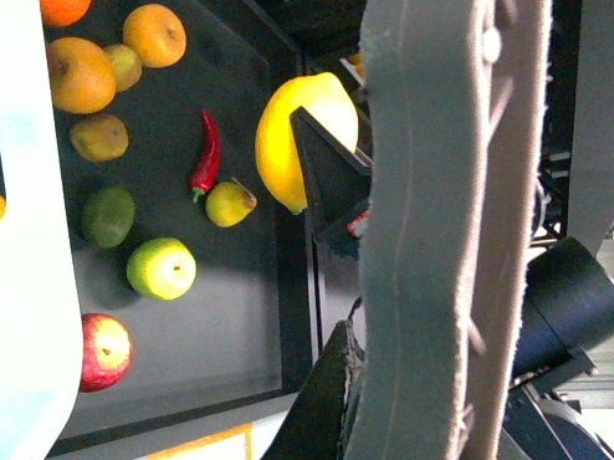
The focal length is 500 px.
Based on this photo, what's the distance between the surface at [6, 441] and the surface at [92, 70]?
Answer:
441 millimetres
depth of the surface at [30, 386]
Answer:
228 millimetres
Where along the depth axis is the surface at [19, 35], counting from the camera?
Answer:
212 millimetres
